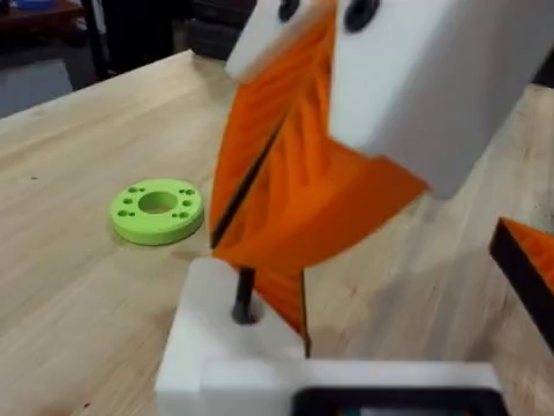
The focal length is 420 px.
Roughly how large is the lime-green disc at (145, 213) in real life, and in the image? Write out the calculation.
Real size ~ 8.5 cm
Edges: (112, 218), (202, 205)
Size in pixels = sqrt((202 - 112)**2 + (218 - 205)**2) = 91 px
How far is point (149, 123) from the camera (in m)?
0.59
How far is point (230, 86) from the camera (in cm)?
72.4
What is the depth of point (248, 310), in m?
0.12
